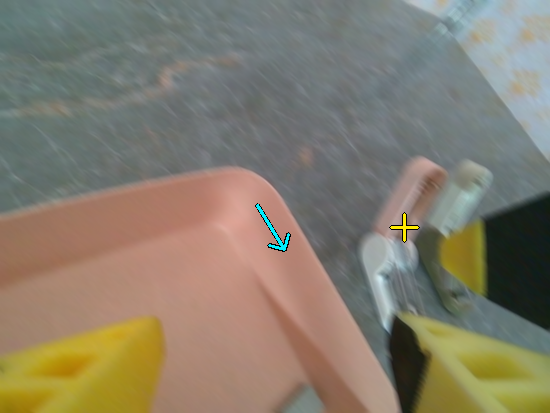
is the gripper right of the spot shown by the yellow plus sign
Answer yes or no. no
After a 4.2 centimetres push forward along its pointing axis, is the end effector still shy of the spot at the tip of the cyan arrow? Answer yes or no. yes
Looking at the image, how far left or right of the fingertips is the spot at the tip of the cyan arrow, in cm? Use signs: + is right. +0.4
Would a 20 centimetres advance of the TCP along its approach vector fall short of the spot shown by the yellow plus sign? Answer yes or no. no
